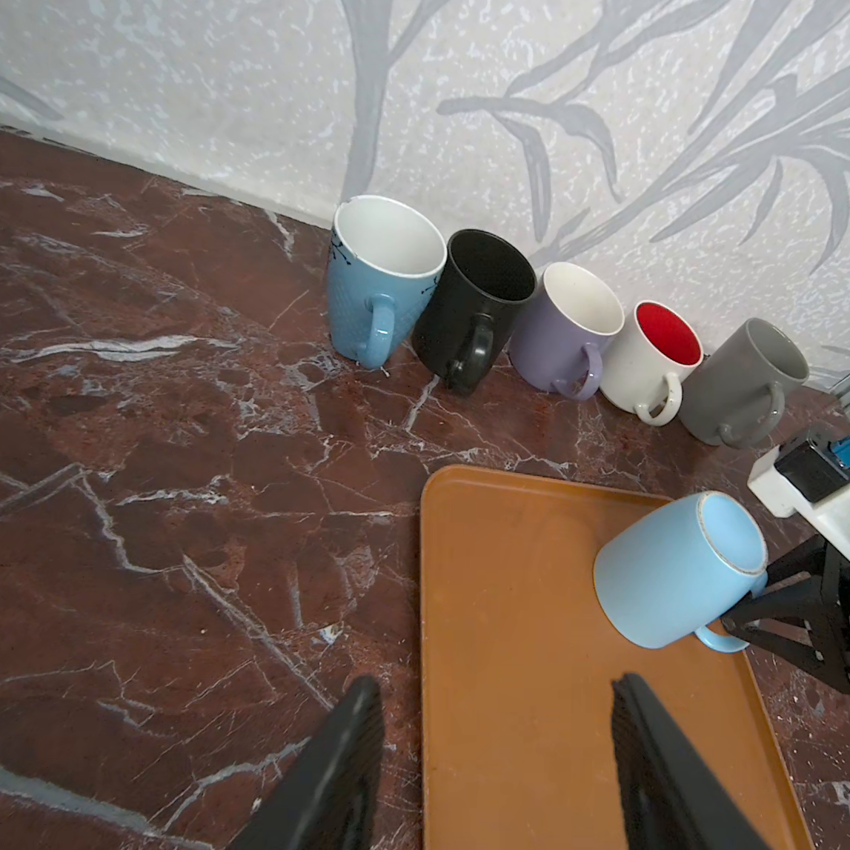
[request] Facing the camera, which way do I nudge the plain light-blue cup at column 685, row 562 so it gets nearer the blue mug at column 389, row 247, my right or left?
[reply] Right
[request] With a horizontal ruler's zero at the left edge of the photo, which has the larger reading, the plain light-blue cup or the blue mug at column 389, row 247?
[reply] The plain light-blue cup
